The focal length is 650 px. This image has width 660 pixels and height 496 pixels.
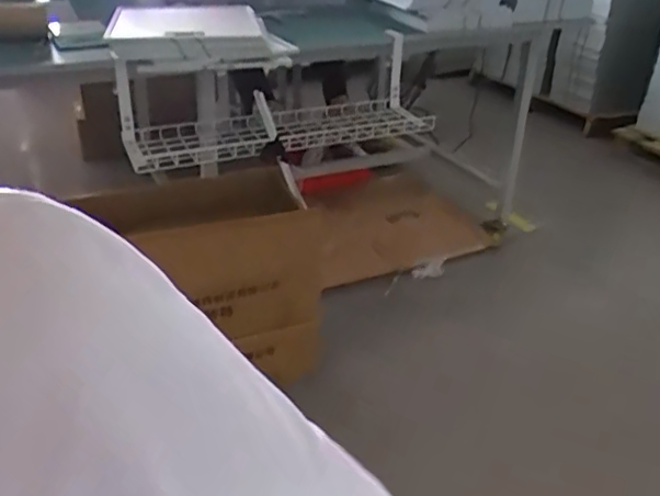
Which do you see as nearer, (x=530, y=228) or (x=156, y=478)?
(x=156, y=478)

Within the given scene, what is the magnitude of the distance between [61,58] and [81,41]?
0.079 m

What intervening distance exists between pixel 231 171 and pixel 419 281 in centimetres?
80.5

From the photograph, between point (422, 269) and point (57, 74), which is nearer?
point (57, 74)

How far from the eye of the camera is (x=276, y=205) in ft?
4.905

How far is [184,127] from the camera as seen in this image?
5.068ft

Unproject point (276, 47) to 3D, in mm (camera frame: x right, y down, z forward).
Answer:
(-114, -429, 1391)

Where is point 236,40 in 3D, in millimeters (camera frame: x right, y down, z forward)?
(-203, -450, 1408)

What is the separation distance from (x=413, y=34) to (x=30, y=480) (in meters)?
1.736

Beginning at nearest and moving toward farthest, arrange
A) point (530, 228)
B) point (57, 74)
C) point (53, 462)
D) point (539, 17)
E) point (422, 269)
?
point (53, 462)
point (57, 74)
point (539, 17)
point (422, 269)
point (530, 228)

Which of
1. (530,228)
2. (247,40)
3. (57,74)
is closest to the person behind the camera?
(247,40)

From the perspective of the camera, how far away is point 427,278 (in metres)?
2.057

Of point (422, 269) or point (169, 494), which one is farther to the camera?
point (422, 269)

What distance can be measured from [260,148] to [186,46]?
0.893 feet

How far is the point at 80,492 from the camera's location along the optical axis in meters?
0.167

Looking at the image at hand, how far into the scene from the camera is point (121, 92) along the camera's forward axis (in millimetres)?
1463

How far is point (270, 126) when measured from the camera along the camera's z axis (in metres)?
1.462

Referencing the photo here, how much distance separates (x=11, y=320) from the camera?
0.170 metres

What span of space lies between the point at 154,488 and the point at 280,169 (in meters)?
1.328

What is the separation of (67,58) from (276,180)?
572 millimetres

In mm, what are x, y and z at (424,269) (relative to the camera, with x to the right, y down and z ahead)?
(301, 68, 2064)

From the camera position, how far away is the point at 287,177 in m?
1.499

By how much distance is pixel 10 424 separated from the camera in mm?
162
